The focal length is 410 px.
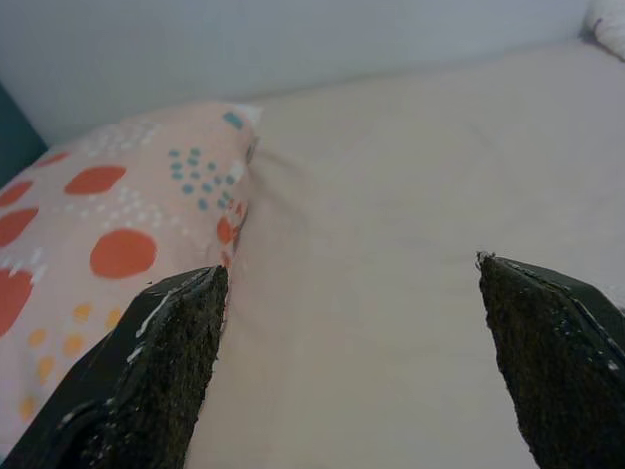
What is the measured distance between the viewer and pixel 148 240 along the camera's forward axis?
0.413 meters

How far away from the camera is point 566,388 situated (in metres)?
0.069

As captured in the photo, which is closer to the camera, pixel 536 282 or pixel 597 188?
pixel 536 282

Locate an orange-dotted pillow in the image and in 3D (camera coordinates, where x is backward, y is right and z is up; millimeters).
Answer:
(102,226), at (-410, -210, 8)

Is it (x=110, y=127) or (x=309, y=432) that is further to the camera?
(x=110, y=127)

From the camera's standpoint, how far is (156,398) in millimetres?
67

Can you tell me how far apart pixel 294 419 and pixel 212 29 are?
0.801 meters

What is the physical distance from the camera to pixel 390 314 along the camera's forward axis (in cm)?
46.4

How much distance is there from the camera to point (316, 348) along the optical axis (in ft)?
1.477

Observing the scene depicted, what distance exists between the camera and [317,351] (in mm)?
447

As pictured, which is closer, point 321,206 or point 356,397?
point 356,397

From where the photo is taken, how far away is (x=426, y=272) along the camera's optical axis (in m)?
0.499

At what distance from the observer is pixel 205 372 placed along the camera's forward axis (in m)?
0.093

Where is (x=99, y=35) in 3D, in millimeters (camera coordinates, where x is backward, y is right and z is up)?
(-863, -448, 418)

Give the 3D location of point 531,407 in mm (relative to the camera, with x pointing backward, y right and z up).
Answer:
(-80, 43, -34)

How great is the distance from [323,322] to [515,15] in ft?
2.772

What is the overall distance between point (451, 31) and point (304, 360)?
81.4cm

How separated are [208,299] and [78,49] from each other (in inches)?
39.52
